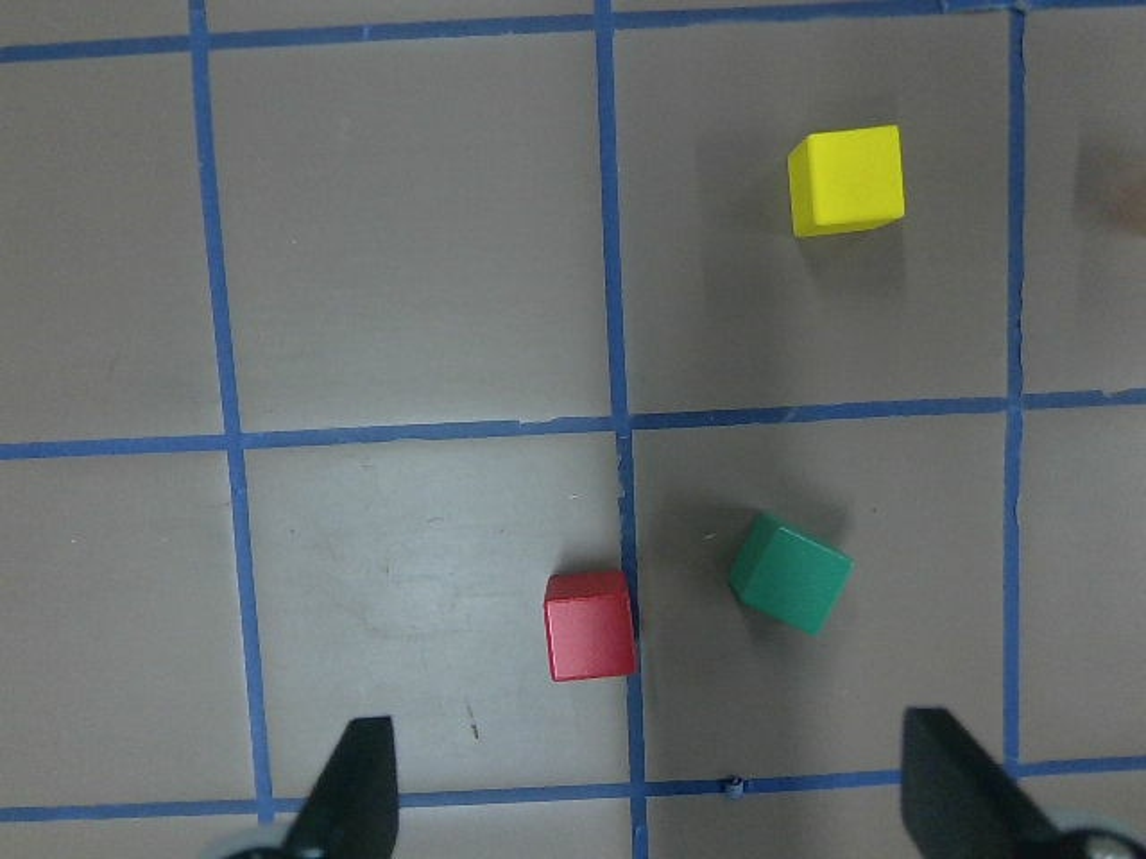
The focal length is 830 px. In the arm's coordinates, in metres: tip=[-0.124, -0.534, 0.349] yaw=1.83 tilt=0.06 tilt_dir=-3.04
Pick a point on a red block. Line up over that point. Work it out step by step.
Red block: pixel (586, 603)
Spot straight below the gripper: (597, 493)
Error right in the image ~ -0.009 m
Error up in the image ~ -0.057 m
Image right, in the arm's axes = (cos(yaw), sin(yaw)) = (cos(1.83), sin(1.83)) = (-0.256, 0.967)
Image up, in the arm's axes = (-sin(yaw), cos(yaw)) = (-0.967, -0.256)
Move = error right * image right + error up * image up = -0.009 * (-0.256, 0.967) + (-0.057) * (-0.967, -0.256) = (0.057, 0.006) m
Target = tip + move = (-0.124, -0.534) + (0.057, 0.006) = (-0.067, -0.528) m
Distance to move = sqrt(0.057**2 + 0.006**2) = 0.057 m
Lined up to begin with (within 0.02 m)? 0.057 >= 0.02, so no
